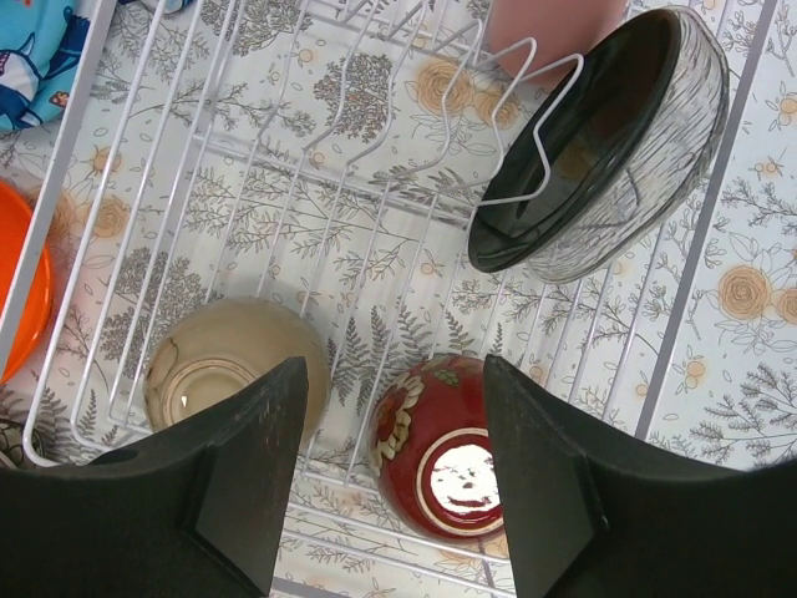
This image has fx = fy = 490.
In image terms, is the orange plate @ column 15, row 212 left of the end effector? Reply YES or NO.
YES

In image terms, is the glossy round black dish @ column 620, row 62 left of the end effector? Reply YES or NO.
NO

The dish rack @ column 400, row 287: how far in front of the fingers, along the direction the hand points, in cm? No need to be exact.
Around 15 centimeters to go.

